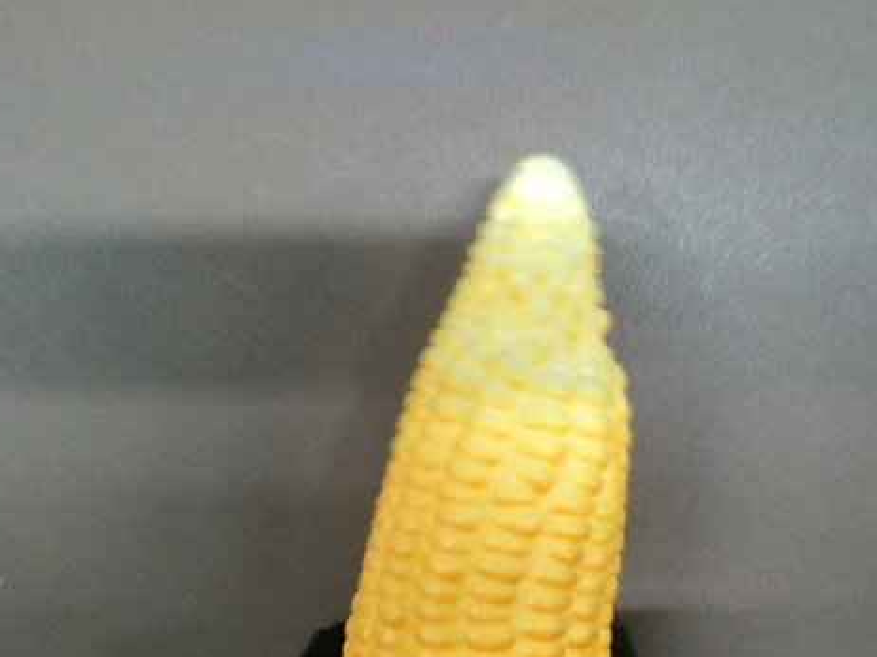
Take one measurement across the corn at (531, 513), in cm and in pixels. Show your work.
Real span ≈ 4.0 cm
Endpoints: (380, 495), (623, 524)
Span in the image = √((623 − 380)² + (524 − 495)²) = 245 px
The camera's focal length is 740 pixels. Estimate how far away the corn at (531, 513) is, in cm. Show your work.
Distance = focal length × real span ÷ span in the image = 740 × 4.0 ÷ 245 = 12.1 cm
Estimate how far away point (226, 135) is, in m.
0.134
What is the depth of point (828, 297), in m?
0.144
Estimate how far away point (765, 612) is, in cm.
15.5
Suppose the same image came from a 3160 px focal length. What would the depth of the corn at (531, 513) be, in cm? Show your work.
Distance = focal length × real span ÷ span in the image = 3160 × 4.0 ÷ 245 = 51.6 cm
